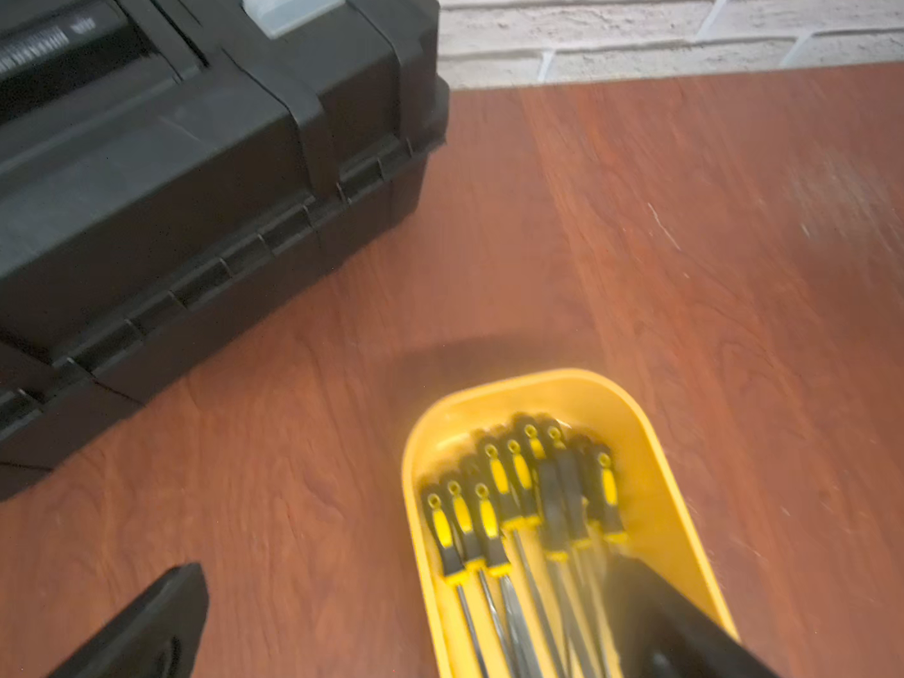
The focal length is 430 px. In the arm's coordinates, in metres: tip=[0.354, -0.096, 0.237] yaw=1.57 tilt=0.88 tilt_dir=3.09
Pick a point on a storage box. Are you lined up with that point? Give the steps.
Storage box: at (112, 140)
Spot straight below the gripper: (391, 543)
Offset right in the picture ≈ -0.138 m
Offset up in the picture ≈ 0.167 m
Picture right, in the arm's axes = (cos(yaw), sin(yaw)) = (cos(1.57), sin(1.57)) = (0.001, 1.000)
Picture up, in the arm's axes = (-sin(yaw), cos(yaw)) = (-1.000, 0.001)
Move = offset right × picture right + offset up × picture up = -0.138 × (0.001, 1.000) + 0.167 × (-1.000, 0.001) = (-0.167, -0.138) m
New position = tip + move = (0.354, -0.096) + (-0.167, -0.138) = (0.187, -0.234) m
Length of the move = √((-0.167)² + (-0.138)²) = 0.217 m
Lined up (within 0.02 m)? 0.217 ≥ 0.02, so no
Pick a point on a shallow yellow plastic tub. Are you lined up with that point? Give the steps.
Shallow yellow plastic tub: at (579, 396)
Spot straight below the gripper: (391, 543)
Offset right in the picture ≈ 0.135 m
Offset up in the picture ≈ 0.091 m
Picture right, in the arm's axes = (cos(yaw), sin(yaw)) = (cos(1.57), sin(1.57)) = (0.001, 1.000)
Picture up, in the arm's axes = (-sin(yaw), cos(yaw)) = (-1.000, 0.001)
Move = offset right × picture right + offset up × picture up = 0.135 × (0.001, 1.000) + 0.091 × (-1.000, 0.001) = (-0.091, 0.135) m
New position = tip + move = (0.354, -0.096) + (-0.091, 0.135) = (0.263, 0.039) m
Length of the move = √((-0.091)² + 0.135²) = 0.163 m
Lined up (within 0.02 m)? 0.163 ≥ 0.02, so no
